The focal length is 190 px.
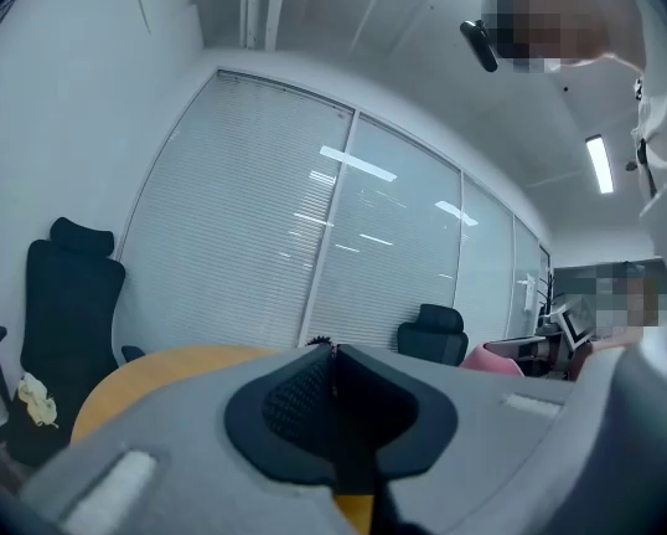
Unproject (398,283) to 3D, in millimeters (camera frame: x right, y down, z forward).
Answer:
(415, 105, 1163)

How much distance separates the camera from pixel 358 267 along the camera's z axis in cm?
108.2

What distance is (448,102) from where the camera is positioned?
1.431m

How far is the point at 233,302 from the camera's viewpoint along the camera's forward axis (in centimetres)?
87.6

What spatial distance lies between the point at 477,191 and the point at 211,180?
2.208 metres

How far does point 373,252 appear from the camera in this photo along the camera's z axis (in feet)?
3.654

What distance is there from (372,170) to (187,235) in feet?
3.816

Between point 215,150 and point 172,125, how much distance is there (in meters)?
0.373

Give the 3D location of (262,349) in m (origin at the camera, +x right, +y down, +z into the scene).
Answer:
(-0.353, 0.414, 0.869)

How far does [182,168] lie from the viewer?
788 millimetres

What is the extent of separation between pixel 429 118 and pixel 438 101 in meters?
0.394

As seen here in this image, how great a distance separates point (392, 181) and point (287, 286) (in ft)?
3.160

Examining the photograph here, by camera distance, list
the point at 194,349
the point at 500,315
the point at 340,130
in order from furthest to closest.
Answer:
1. the point at 500,315
2. the point at 340,130
3. the point at 194,349

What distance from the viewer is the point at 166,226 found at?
0.769 metres

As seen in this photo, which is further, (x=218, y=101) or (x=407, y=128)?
(x=407, y=128)

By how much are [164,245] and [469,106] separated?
10.565 feet

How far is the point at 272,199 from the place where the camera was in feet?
3.106

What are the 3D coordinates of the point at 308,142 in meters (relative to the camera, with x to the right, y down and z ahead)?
(-0.156, -0.777, 1.014)

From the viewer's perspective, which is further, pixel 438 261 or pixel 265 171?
pixel 438 261

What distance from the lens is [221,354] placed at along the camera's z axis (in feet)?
2.227

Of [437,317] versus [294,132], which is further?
[437,317]

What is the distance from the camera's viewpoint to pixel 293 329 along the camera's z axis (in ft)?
3.170

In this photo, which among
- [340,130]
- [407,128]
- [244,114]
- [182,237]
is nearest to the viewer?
[182,237]
